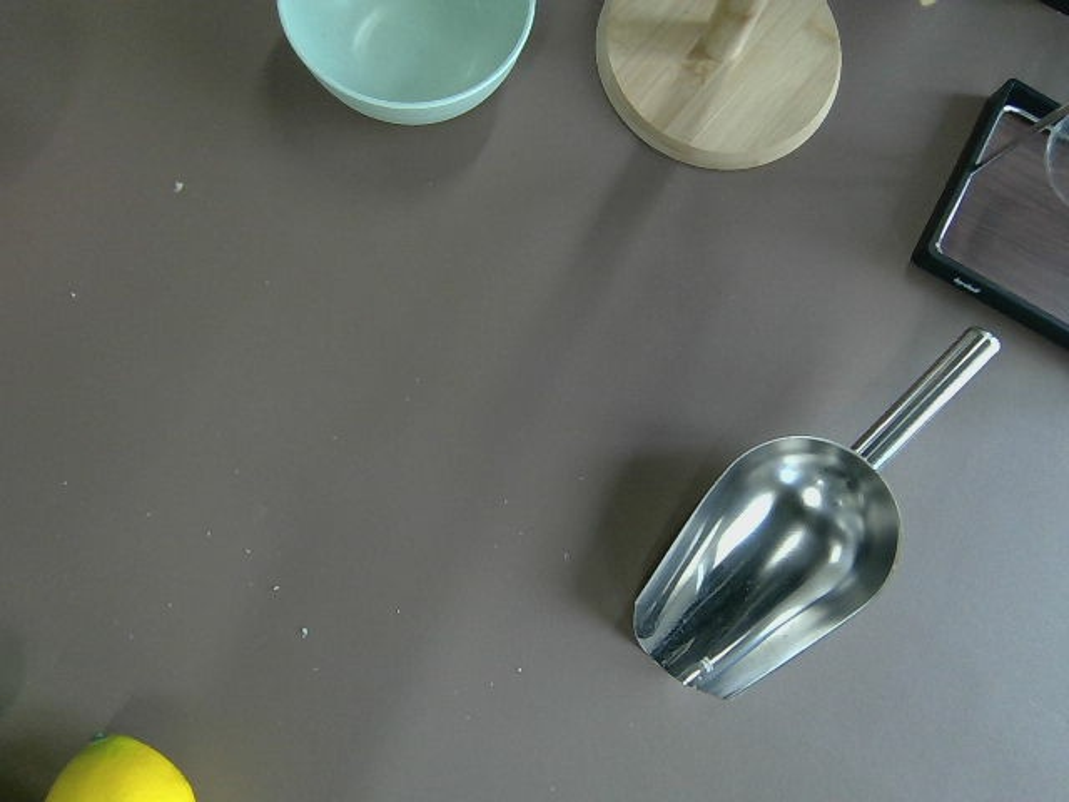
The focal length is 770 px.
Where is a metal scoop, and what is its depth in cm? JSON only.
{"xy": [785, 550], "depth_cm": 40.5}
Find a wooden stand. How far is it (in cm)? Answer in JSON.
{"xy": [725, 84], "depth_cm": 45.8}
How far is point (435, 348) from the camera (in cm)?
43.0
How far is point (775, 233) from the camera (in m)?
0.46
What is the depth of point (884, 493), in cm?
38.4
